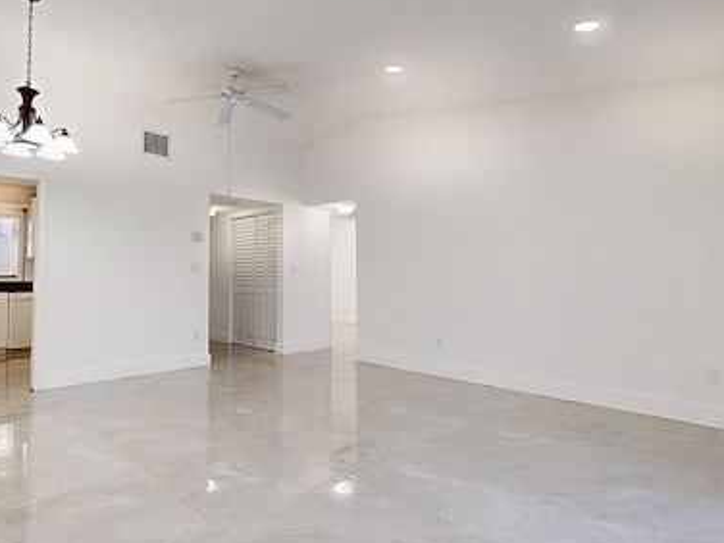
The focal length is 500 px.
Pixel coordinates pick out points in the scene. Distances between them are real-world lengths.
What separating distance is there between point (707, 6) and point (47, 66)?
494cm

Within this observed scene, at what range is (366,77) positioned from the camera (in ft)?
15.3

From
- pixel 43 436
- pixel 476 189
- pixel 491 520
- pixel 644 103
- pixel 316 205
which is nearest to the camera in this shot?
pixel 491 520

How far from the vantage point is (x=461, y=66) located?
437 centimetres

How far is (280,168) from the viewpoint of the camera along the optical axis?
22.2ft

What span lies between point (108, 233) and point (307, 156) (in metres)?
3.12

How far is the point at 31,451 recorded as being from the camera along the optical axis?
303cm

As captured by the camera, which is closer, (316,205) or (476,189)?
(476,189)

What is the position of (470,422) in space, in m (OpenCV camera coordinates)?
(0.83, 1.20, 4.16)

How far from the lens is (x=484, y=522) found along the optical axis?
2.53 m

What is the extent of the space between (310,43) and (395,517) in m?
3.33

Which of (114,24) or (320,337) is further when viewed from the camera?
(320,337)

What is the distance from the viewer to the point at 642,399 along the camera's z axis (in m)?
4.71

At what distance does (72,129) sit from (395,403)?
4.14 metres

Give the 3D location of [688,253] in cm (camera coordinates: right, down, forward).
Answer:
(267, -16, 453)

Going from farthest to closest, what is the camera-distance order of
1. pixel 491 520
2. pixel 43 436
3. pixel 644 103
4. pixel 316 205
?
pixel 316 205
pixel 644 103
pixel 43 436
pixel 491 520

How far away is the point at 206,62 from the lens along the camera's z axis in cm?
407

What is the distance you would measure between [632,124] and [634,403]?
246 centimetres

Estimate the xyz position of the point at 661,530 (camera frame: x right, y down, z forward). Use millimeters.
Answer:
(1385, 1220, 2603)

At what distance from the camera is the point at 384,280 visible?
246 inches

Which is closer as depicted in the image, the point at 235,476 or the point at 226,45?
the point at 235,476

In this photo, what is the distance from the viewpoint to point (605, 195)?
486 cm

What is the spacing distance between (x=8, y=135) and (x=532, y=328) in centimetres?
479
